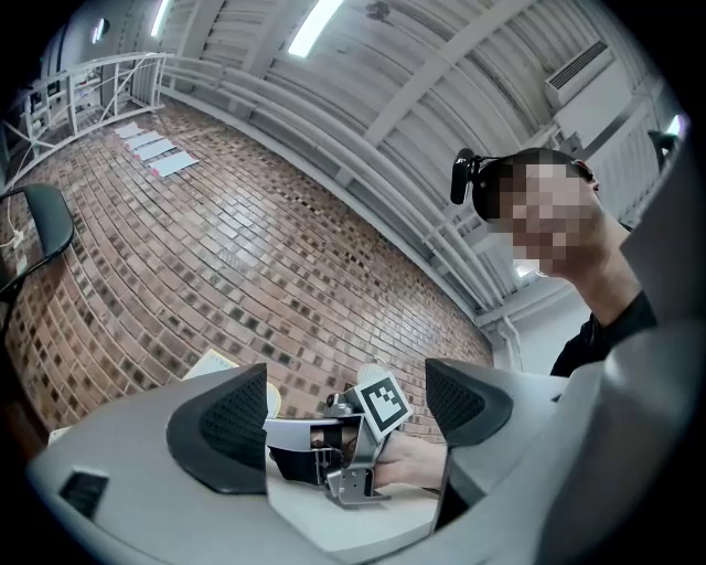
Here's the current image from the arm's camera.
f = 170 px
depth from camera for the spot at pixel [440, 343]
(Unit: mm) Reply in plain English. The spot at pixel [440, 343] is at a depth of 1420 mm.
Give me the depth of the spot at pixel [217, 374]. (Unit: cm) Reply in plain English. The spot at pixel [217, 374] lies at roughly 5.4 cm from the camera.
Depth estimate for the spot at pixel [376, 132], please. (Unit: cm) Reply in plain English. The range from the camera to the spot at pixel [376, 132] is 141.3 cm.
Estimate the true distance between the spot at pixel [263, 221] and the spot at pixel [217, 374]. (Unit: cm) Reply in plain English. In the real scene, the spot at pixel [263, 221] and the spot at pixel [217, 374] are separated by 102.1 cm, point to point.
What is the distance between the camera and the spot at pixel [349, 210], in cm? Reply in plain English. The range from the camera to the spot at pixel [349, 210] is 152.1 cm.
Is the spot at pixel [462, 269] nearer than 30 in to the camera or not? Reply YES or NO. NO
